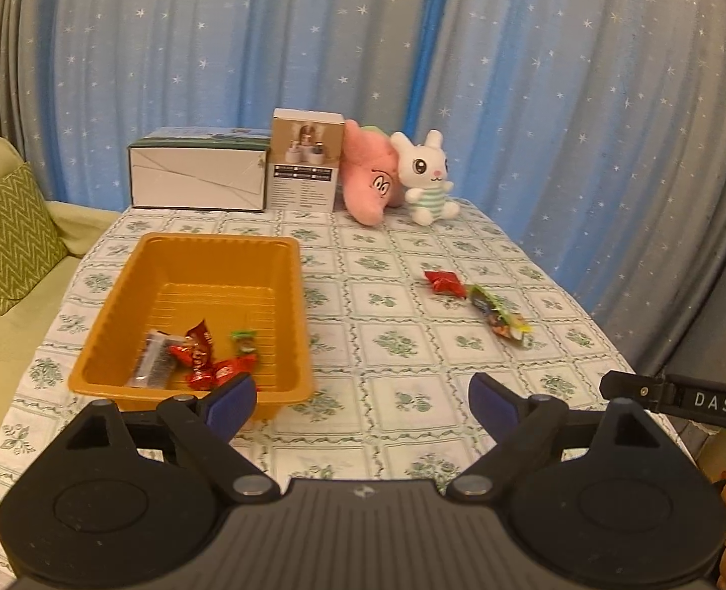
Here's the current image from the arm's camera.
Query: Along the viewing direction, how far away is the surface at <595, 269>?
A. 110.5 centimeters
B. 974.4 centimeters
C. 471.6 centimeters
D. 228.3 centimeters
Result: A
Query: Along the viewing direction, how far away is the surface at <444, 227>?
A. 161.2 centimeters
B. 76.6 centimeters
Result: B
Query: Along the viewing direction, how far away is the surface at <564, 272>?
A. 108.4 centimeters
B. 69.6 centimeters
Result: A
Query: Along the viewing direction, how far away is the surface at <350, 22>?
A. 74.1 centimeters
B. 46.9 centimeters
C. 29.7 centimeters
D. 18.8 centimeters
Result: A
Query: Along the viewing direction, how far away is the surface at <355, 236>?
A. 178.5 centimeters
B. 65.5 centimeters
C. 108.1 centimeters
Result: B
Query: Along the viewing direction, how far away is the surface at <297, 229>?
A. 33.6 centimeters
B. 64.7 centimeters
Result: B
